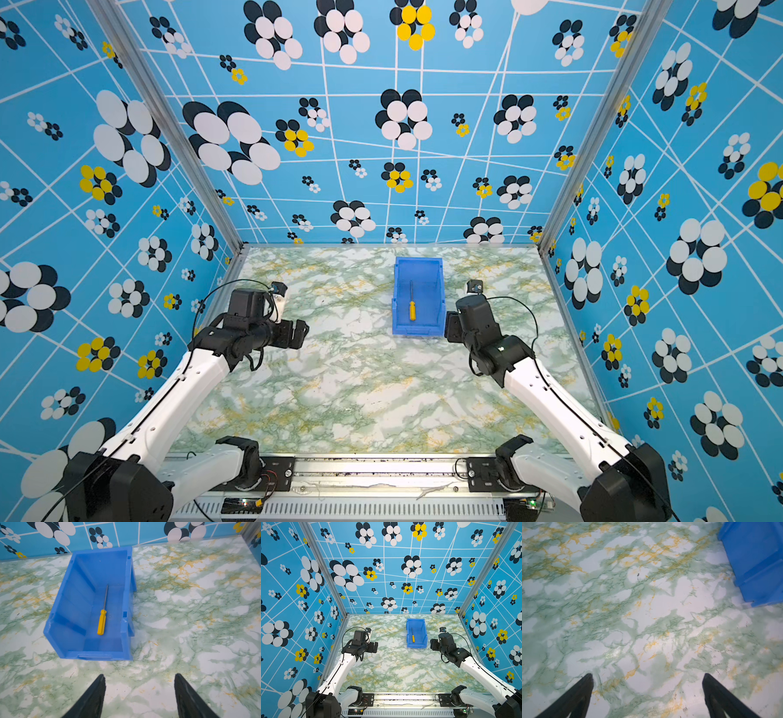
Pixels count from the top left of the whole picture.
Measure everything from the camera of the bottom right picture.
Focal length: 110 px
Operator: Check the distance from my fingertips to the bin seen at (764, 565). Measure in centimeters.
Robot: Roughly 30.1 centimeters
